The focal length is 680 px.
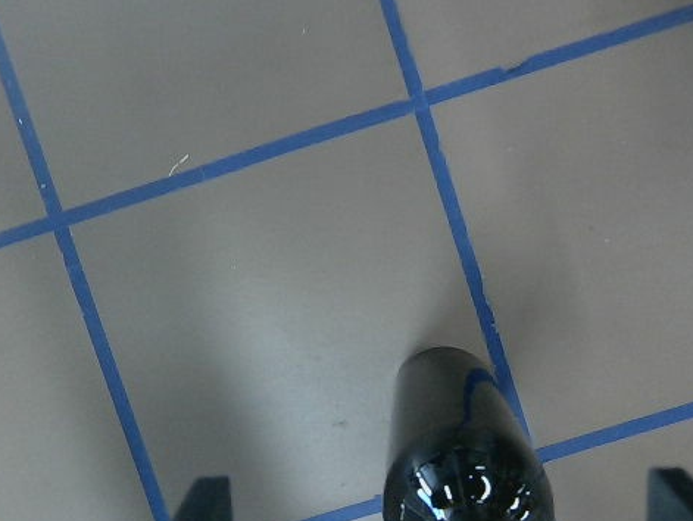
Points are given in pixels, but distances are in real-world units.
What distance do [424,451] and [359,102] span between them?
0.224 metres

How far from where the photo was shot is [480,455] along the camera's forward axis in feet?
0.894

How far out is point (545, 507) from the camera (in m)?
0.273

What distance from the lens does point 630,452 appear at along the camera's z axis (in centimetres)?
42.8

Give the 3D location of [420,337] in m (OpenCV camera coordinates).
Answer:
(0.047, 0.049, 0.431)

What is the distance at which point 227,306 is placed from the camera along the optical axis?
0.440 m

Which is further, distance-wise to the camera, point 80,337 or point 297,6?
point 80,337

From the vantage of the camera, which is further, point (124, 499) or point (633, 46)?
point (124, 499)

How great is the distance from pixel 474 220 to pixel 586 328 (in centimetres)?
9.9

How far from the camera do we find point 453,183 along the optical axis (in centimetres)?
41.9

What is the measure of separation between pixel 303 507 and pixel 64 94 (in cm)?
30.3

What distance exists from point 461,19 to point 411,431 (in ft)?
0.818

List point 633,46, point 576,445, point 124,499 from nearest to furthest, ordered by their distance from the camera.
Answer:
point 633,46 → point 576,445 → point 124,499

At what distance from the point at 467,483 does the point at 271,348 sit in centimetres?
20.0

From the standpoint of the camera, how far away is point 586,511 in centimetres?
43.5

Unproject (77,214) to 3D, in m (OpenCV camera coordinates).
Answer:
(-0.170, -0.030, 0.441)

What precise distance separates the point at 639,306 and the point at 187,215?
11.41 inches

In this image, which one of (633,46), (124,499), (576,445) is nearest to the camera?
(633,46)

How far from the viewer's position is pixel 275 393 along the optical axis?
17.46 inches

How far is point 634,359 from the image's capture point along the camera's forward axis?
0.422 meters

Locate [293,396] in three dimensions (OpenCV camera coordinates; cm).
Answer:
(-3.4, 8.7, 44.3)

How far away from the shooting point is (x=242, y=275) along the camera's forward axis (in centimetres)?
43.7
